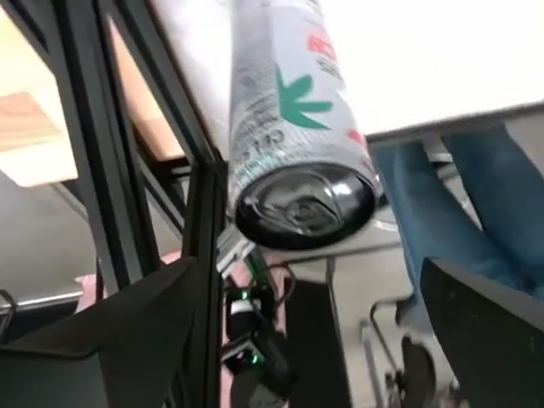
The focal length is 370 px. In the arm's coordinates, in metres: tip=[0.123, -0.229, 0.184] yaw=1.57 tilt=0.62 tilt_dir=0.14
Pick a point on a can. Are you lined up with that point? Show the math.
Can: pixel (300, 187)
Spot straight below the gripper: (284, 137)
Gap right in the image ≈ 0.005 m
Gap up in the image ≈ -0.015 m
Image right, in the arm's axes = (cos(yaw), sin(yaw)) = (cos(1.57), sin(1.57)) = (0.001, 1.000)
Image up, in the arm's axes = (-sin(yaw), cos(yaw)) = (-1.000, 0.001)
Move = gap right × image right + gap up × image up = 0.005 × (0.001, 1.000) + (-0.015) × (-1.000, 0.001) = (0.015, 0.005) m
New position = tip + move = (0.123, -0.229) + (0.015, 0.005) = (0.138, -0.224) m
Length of the move = √(0.015² + 0.005²) = 0.016 m
Lined up (within 0.02 m)? 0.016 < 0.02, so yes
